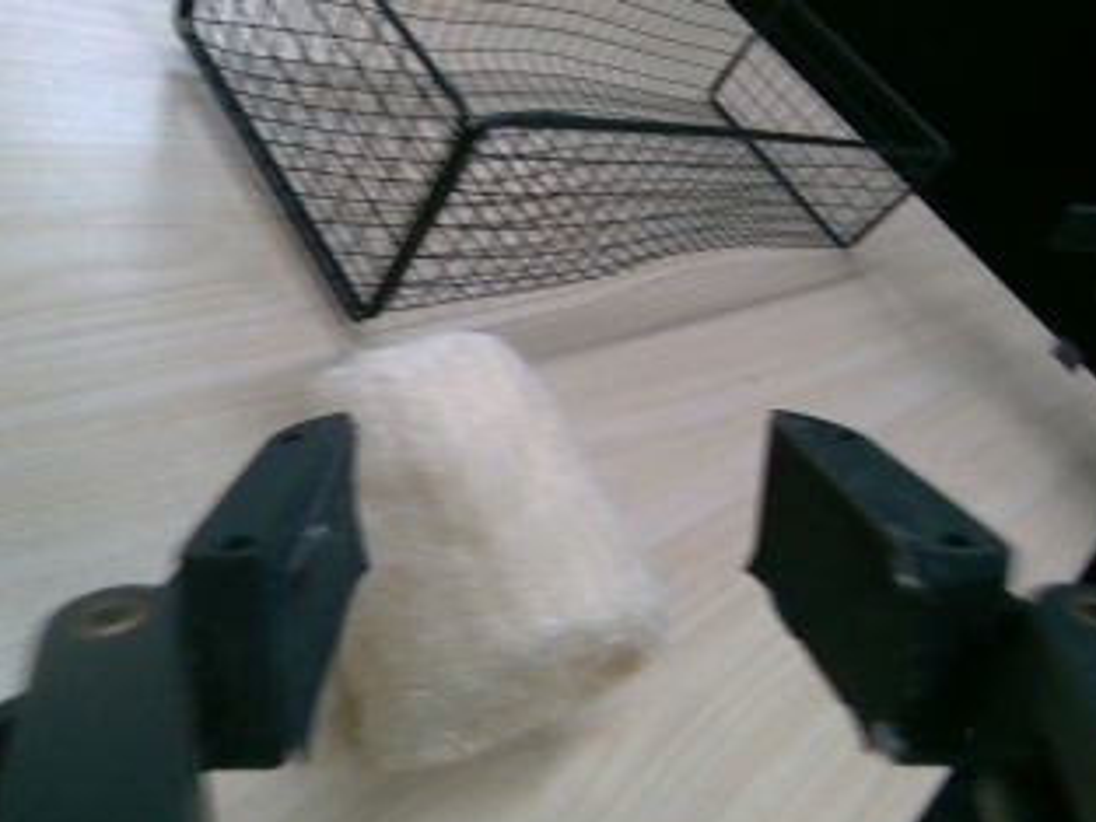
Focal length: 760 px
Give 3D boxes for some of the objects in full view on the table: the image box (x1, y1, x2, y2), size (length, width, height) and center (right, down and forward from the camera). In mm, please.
1. white folded towel: [315, 332, 665, 770], [79, 48, 65], [-25, 31, 161] mm

